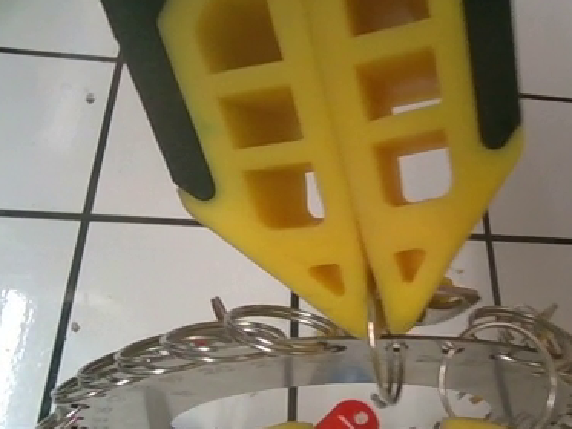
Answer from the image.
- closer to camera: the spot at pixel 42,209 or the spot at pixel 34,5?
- The spot at pixel 42,209.
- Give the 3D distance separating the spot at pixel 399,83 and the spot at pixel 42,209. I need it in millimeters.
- 250 millimetres.
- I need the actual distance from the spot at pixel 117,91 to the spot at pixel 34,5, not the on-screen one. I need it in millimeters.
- 79 millimetres.
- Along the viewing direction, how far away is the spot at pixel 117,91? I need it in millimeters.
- 339 millimetres.
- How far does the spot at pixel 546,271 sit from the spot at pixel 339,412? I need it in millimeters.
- 131 millimetres.
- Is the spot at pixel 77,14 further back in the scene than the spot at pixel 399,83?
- Yes.
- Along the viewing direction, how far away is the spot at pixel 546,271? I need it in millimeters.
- 298 millimetres.
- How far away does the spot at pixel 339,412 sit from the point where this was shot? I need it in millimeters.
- 256 millimetres.
